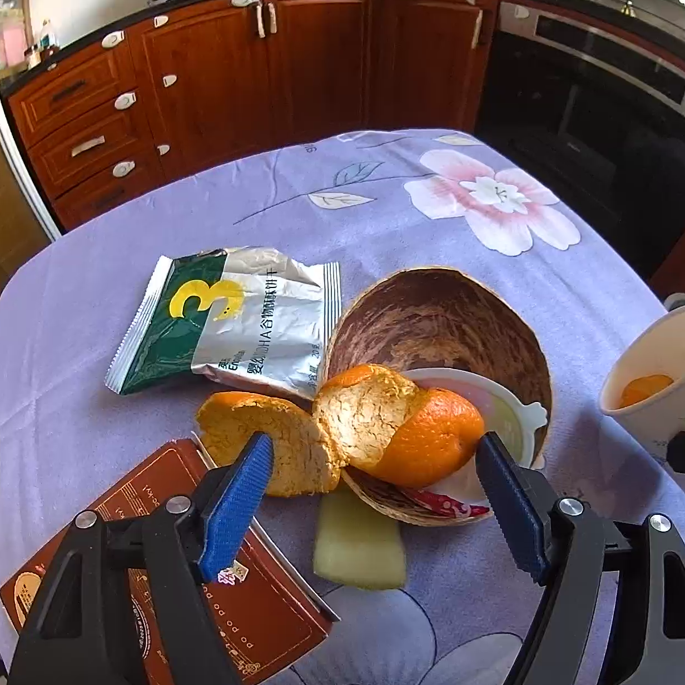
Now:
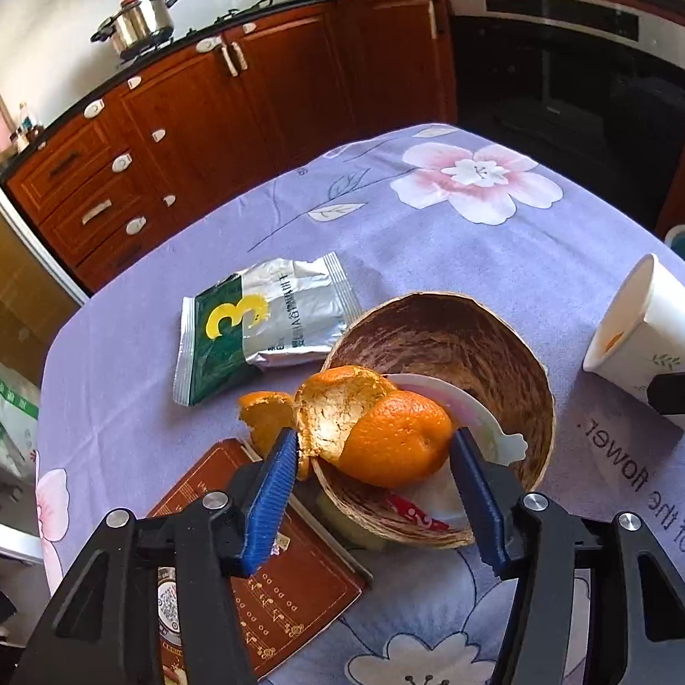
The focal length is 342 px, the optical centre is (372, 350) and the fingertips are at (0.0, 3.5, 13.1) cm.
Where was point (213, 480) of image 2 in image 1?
[162, 484]
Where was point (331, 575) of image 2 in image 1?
[293, 613]
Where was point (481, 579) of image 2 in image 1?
[443, 640]
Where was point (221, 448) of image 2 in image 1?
[174, 449]
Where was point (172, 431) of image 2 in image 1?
[111, 418]
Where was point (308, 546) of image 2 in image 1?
[268, 579]
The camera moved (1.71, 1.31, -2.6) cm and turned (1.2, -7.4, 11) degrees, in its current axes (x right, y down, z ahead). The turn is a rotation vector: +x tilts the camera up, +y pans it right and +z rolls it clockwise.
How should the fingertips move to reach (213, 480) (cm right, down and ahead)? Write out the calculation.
In image 1: (162, 484)
Lens distortion: too large to triangulate
Estimated depth ≈ 14.3 cm
Right of the camera ≈ -7.6 cm
Down from the camera ≈ 6.2 cm
Offset = (right, down, depth) - fingertips = (-7.6, 6.2, 14.3) - (0.0, 3.5, 13.1) = (-7.6, 2.7, 1.2) cm
Between the fingers? no
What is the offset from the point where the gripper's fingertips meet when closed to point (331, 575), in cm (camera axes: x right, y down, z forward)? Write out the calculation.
In image 1: (293, 613)
Lens distortion: too large to triangulate
Estimated depth ≈ 11.3 cm
Right of the camera ≈ -1.6 cm
Down from the camera ≈ 8.9 cm
Offset = (right, down, depth) - fingertips = (-1.6, 8.9, 11.3) - (0.0, 3.5, 13.1) = (-1.6, 5.4, -1.8) cm
Between the fingers? no
